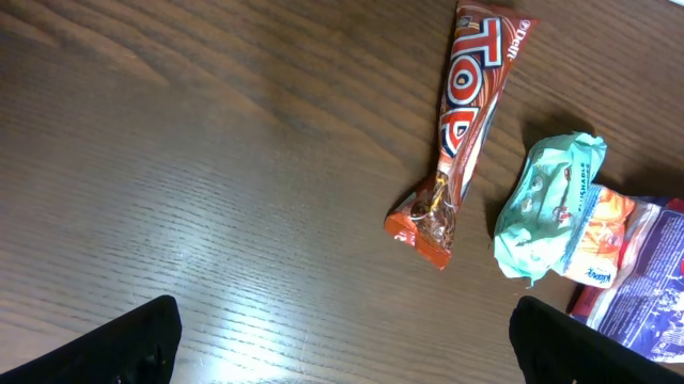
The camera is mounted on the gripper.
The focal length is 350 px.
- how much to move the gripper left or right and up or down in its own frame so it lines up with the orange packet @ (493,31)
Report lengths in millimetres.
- 93 mm right, 68 mm up.
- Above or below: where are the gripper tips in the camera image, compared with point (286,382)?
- Above.
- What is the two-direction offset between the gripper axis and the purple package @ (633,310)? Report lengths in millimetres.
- 227 mm right, 130 mm down.
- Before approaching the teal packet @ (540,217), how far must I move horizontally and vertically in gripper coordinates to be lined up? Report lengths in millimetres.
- 137 mm right, 50 mm down.
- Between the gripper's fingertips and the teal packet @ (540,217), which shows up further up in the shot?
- The teal packet @ (540,217).
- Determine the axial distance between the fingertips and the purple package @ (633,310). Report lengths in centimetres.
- 13.1 cm.
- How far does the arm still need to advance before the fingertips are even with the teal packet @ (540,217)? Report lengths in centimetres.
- 14.0 cm.
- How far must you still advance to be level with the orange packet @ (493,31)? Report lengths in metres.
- 0.167 m.
